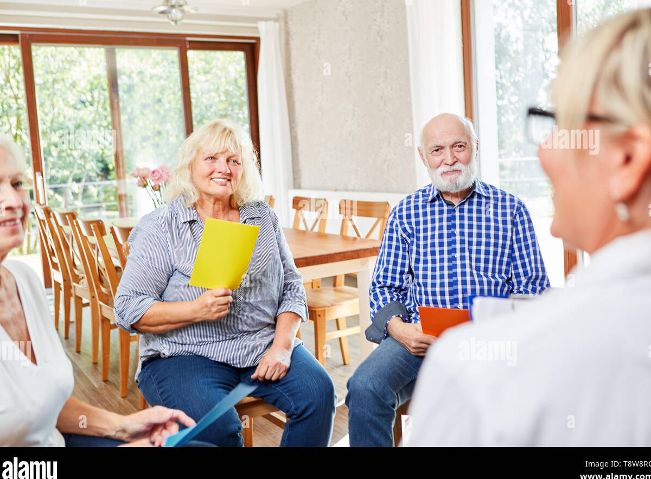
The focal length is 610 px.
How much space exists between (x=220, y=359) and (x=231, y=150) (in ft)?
2.15

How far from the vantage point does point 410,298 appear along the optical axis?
2018 millimetres

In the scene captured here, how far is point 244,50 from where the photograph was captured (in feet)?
20.5

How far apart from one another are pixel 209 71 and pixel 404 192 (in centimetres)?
256

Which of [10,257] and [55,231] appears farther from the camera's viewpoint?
[10,257]

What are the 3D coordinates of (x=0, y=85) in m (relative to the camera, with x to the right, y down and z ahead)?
(-2.97, -1.40, 5.57)

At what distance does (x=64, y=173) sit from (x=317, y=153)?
2.31 metres

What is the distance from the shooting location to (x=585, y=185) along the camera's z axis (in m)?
0.59

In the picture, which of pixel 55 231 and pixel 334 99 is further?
pixel 334 99

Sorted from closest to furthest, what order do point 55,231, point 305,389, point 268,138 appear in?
point 305,389 < point 55,231 < point 268,138

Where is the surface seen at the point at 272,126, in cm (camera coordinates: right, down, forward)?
(-53, -114, 613)

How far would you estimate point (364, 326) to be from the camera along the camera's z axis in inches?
109

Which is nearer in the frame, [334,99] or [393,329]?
[393,329]

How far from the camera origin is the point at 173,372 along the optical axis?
1667 millimetres

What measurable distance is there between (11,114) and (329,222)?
123 inches

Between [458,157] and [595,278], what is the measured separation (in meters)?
1.56

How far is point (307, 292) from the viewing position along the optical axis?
3.17 m

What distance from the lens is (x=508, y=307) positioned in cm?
74

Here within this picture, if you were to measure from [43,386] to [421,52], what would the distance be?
3628 millimetres

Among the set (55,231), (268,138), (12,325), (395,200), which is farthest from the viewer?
(268,138)

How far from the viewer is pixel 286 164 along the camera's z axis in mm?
6142

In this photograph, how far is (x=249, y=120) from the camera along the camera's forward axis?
6.33 metres

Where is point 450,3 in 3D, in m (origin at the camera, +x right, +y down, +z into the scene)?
(0.82, -1.55, 4.00)
